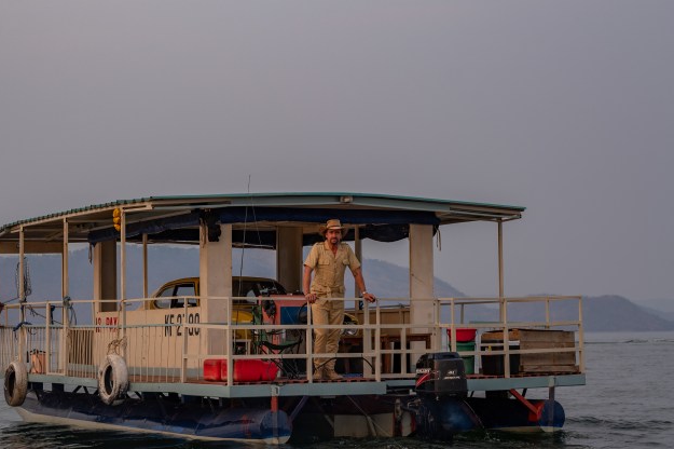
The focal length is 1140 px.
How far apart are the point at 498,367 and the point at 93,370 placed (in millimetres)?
7094

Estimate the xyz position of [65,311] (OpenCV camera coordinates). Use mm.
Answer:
(-4896, 1565, 20415)

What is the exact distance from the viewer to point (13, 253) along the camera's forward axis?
27.3 meters

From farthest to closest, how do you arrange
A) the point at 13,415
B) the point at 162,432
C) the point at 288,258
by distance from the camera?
the point at 13,415 → the point at 288,258 → the point at 162,432

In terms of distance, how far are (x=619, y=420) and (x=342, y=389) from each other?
11.3m

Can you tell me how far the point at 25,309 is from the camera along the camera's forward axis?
74.2 ft

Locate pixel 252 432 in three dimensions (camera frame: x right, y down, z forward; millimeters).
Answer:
(-1199, 2959, 16188)

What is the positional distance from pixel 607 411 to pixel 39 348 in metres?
15.1

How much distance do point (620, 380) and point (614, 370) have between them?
12.2 metres

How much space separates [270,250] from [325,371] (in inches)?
312

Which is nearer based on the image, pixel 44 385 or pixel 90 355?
pixel 90 355

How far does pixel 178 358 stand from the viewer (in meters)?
18.4

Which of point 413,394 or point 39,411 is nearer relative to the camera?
point 413,394

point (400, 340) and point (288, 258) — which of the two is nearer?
point (400, 340)

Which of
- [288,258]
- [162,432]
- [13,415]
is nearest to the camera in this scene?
[162,432]

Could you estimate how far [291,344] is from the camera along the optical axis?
55.6 ft

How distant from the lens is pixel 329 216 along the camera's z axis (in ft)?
63.9

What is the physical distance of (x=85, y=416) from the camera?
67.7ft

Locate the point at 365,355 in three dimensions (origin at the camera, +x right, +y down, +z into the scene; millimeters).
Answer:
(411, 1924, 16696)

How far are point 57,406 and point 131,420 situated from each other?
3688 millimetres

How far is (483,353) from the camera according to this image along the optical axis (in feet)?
59.3

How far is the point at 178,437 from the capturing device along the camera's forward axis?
17.9 m

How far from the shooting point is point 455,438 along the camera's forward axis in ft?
61.3
